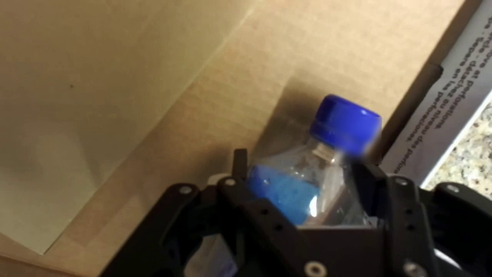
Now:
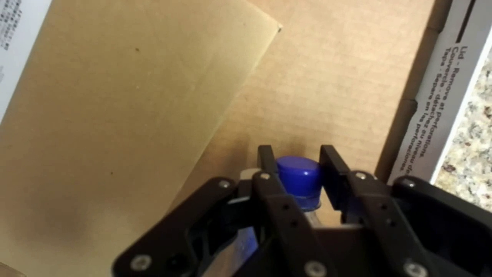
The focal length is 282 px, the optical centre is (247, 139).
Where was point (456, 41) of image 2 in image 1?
out of view
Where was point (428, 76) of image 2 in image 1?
[464, 40]
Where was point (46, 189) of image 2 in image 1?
out of view
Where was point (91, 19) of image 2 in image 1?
out of view
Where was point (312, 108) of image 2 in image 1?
[328, 54]
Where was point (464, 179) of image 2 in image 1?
[460, 161]
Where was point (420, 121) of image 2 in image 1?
[444, 90]
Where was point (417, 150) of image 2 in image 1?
[433, 120]
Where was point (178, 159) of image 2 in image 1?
[161, 84]
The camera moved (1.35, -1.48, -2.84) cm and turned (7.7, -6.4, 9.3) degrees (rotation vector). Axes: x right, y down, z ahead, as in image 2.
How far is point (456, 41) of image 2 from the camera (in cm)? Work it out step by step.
Same point in image 1: out of view, so can't triangulate
Depth ≈ 15.8 cm
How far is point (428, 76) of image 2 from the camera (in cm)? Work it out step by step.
Same point in image 1: (464, 40)
Lens distortion: small
Corrected for the turn = (464, 40) rotated by (-7.7, 6.4, -9.3) degrees = (489, 36)
Shift in x = 489 - 428 = 61 px
Pixels from centre = 489 - 247 = 242 px
Depth = (focal length * move right - pixels from centre * move ahead) / shift = (282 * 1.35 - 242 * (-2.84)) / 61 = (380.7 - (-687.28)) / 61 = 1067.98 / 61 = 17.5 cm
